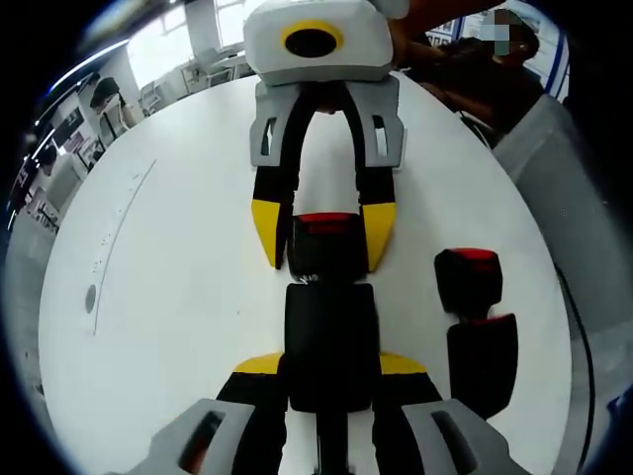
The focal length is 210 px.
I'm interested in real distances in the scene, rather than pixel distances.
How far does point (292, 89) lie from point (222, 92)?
505 millimetres

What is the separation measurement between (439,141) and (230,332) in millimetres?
333

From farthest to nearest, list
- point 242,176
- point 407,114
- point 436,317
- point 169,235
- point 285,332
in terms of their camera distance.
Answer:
point 407,114 → point 242,176 → point 169,235 → point 436,317 → point 285,332

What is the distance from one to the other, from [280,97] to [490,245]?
21.7cm

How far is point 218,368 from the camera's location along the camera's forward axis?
11.7 centimetres

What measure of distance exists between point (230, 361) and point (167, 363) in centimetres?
6.3

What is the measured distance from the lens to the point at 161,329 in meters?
0.128

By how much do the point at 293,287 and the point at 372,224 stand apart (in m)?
0.060

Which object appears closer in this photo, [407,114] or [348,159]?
[348,159]

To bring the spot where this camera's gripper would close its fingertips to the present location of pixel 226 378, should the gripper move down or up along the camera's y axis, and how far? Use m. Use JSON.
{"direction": "down", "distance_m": 0.026}

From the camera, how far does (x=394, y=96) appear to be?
0.098 m

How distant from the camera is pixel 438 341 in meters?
0.124

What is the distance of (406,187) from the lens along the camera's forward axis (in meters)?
0.189

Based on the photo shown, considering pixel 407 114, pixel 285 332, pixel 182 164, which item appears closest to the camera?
pixel 285 332

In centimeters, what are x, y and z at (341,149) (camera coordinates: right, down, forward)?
(1.7, -11.9, 21.6)

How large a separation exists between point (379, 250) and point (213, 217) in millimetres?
152

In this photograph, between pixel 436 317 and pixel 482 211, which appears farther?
pixel 482 211

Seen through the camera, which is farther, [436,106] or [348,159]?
[436,106]

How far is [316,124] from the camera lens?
0.247 metres

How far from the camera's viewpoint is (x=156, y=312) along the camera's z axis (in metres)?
0.134

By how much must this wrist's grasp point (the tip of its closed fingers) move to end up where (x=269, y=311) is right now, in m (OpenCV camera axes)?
(-0.043, -0.020, 0.022)

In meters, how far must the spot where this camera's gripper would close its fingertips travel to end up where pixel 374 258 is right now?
0.066

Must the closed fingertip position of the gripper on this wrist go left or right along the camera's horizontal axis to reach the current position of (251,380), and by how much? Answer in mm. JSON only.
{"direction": "left", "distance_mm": 37}

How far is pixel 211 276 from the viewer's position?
0.149 metres

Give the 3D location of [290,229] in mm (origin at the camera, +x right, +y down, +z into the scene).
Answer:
(-25, -18, 140)

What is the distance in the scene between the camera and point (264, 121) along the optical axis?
0.374 ft

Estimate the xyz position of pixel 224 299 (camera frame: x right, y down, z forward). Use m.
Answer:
(-0.077, 0.033, 0.141)
